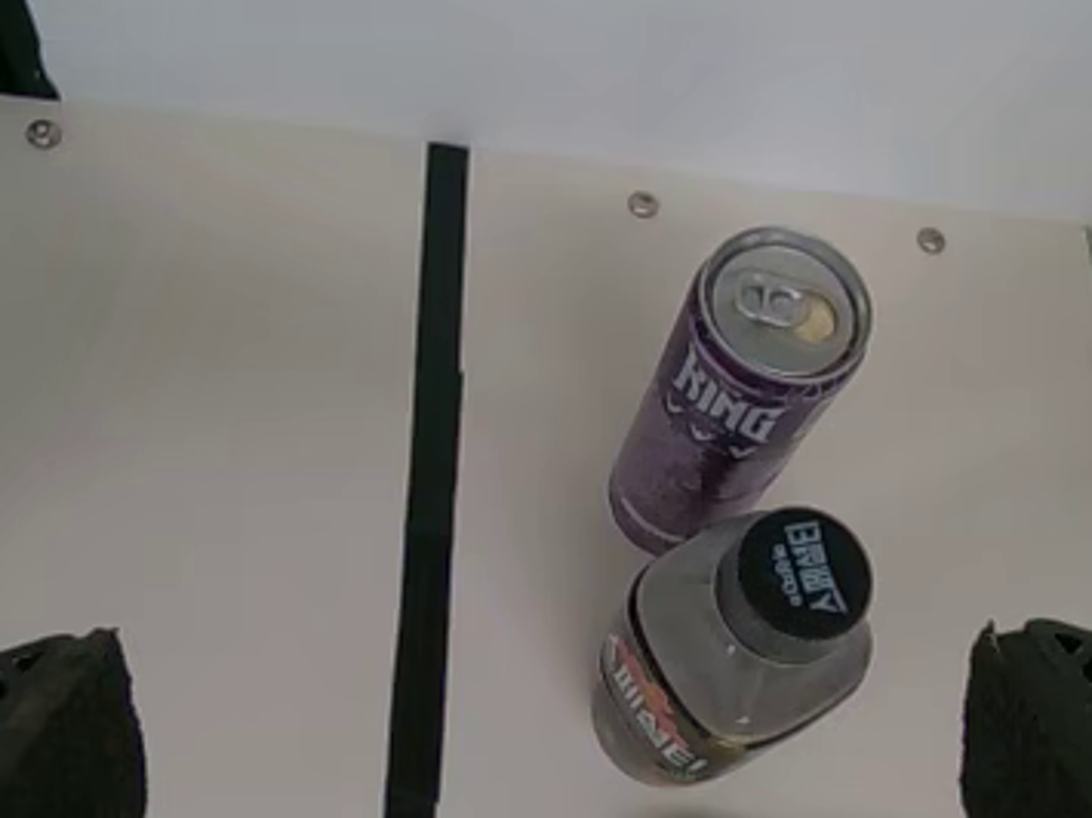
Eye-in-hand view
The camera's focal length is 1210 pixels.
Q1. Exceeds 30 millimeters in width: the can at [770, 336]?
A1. Yes.

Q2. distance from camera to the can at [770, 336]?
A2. 363 millimeters.

